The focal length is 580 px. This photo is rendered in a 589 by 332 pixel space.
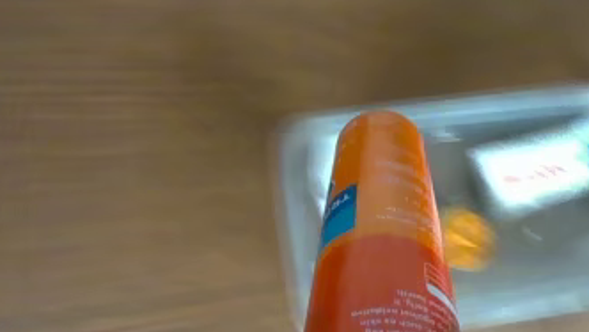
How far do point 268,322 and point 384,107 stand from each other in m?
0.180

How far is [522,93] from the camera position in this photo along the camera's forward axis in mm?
441

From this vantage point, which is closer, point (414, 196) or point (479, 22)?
point (414, 196)

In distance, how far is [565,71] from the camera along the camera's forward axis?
0.443 meters

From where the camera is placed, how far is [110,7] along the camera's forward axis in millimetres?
439

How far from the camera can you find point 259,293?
42.2 cm

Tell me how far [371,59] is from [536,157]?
0.474 feet

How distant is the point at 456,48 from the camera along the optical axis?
44.2cm

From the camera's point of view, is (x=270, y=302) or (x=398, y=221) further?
(x=270, y=302)

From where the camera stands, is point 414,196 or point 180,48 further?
point 180,48

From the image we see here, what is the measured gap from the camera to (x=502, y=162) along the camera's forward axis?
39.8 centimetres

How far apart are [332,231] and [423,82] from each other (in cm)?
34.4

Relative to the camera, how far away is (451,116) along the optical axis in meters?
0.436

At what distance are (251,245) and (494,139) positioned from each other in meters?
0.202

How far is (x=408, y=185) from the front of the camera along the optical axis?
0.126 m

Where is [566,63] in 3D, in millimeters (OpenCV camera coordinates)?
(222, -85, 444)

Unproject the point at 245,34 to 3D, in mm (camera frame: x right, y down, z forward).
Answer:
(-35, -97, 439)

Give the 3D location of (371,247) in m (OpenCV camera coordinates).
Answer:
(0.014, 0.015, 0.105)

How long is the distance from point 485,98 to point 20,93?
33.7 centimetres

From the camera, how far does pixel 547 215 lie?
43.2 centimetres

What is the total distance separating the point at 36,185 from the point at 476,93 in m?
0.325
